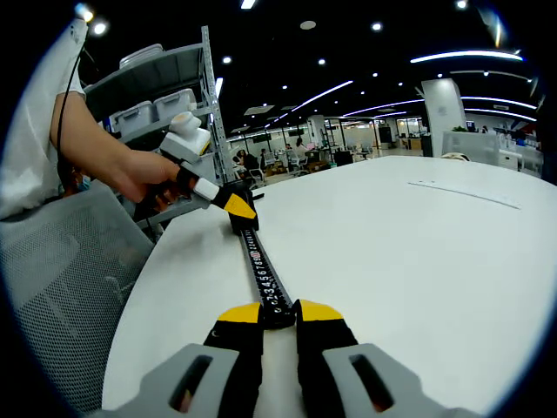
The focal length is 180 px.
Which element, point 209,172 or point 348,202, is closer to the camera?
point 348,202

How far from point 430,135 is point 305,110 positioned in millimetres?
4033

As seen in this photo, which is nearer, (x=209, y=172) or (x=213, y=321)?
(x=213, y=321)

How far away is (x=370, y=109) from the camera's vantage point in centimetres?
490.8

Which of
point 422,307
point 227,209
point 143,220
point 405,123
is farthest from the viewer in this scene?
point 405,123

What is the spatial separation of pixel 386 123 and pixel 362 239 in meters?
6.690

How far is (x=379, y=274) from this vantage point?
0.141m

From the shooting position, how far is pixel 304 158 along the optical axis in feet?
18.342

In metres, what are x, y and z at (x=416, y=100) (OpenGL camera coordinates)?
(4.459, 3.803, -3.936)

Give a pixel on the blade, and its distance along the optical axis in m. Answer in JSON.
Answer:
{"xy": [263, 277], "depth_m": 0.152}

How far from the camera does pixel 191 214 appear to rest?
54.7cm

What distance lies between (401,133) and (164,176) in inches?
270.76

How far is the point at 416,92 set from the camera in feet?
12.158

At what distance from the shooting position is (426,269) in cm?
12.2

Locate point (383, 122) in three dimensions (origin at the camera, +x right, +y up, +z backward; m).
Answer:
(3.462, 3.171, -4.980)

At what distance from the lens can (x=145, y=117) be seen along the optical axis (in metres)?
0.861

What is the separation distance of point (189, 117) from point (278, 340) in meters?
0.300

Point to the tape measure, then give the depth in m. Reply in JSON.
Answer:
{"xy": [239, 223], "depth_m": 0.285}

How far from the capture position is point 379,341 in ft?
0.272
